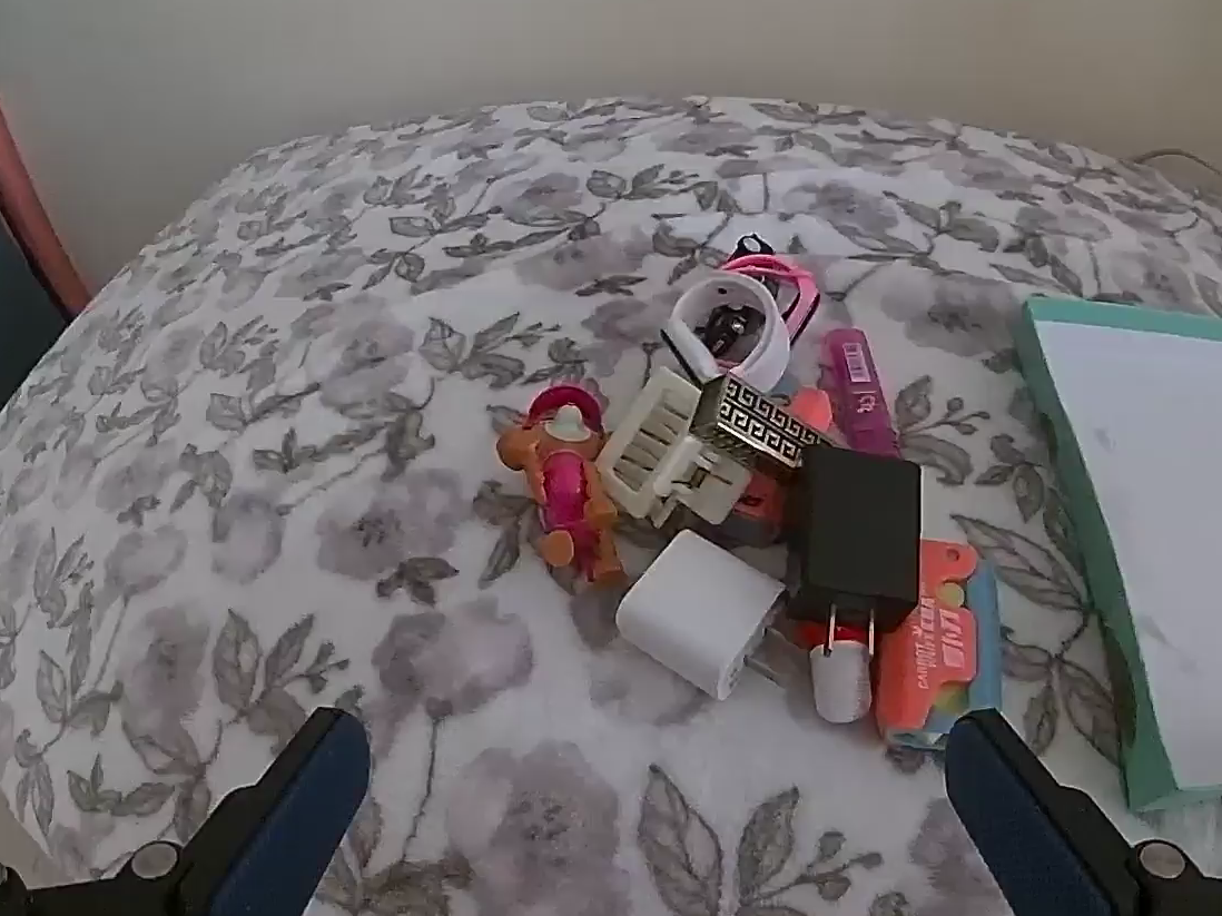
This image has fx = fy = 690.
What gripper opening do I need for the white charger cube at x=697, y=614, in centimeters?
4.4 cm, roughly.
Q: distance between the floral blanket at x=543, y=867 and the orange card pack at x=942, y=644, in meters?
Roughly 0.145 m in a straight line.
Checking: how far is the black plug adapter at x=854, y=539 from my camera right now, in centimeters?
Maybe 20.0 cm.
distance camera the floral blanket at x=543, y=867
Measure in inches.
Roughly 7.7 in.
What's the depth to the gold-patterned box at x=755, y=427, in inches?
Close to 8.8 in.
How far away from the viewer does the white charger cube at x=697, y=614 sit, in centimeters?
The white charger cube at x=697, y=614 sits about 21.6 cm away.
